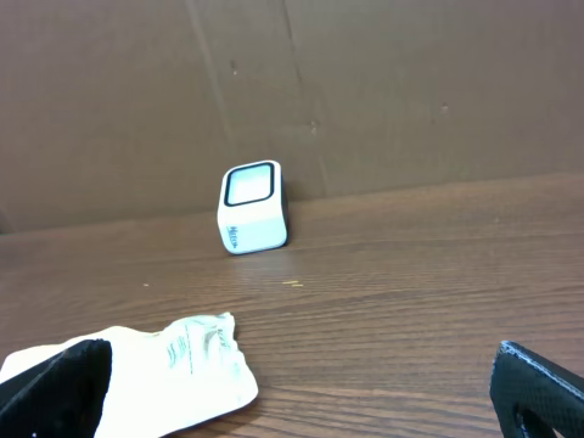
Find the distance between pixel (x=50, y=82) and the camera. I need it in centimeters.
Roughly 71.9cm
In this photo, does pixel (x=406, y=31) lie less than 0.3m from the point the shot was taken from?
No
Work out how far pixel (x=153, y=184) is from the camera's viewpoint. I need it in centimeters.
Roughly 75.9cm
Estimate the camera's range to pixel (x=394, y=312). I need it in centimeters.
Roughly 37.4cm
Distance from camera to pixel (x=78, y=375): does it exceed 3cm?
Yes
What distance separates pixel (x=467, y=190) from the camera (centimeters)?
Roughly 56.3cm
